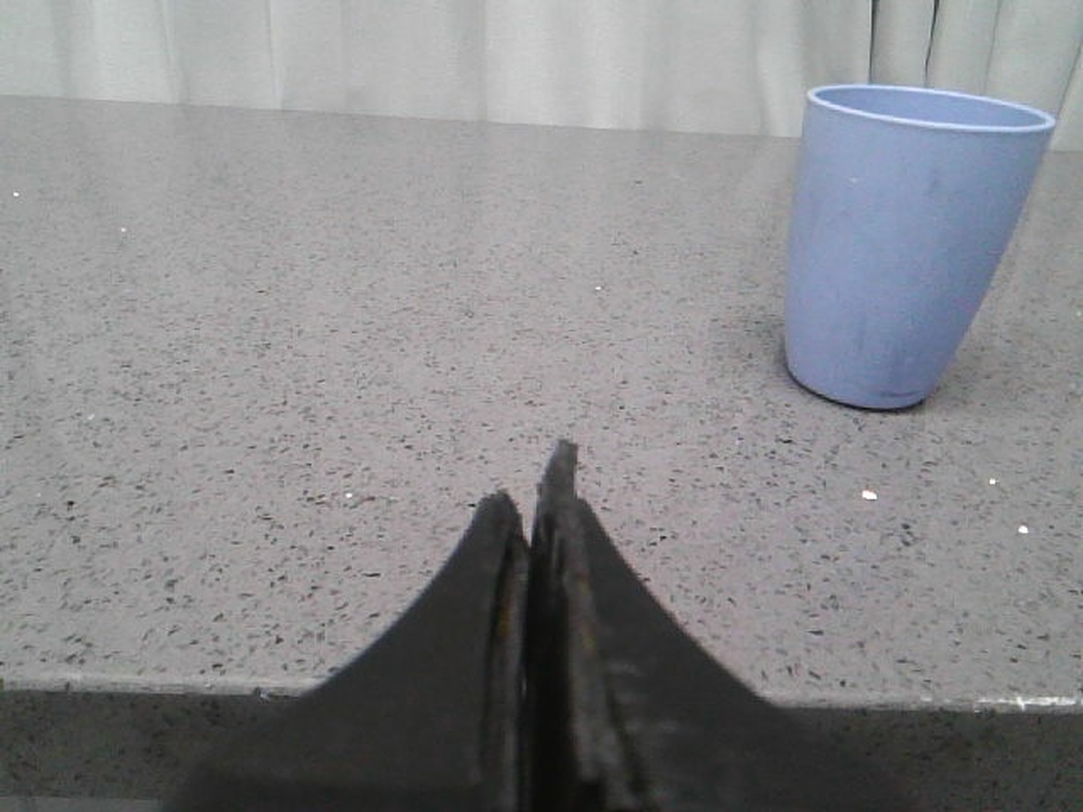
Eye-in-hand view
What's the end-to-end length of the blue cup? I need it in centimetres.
Around 12.1 centimetres
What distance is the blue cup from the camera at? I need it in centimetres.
Around 27.0 centimetres
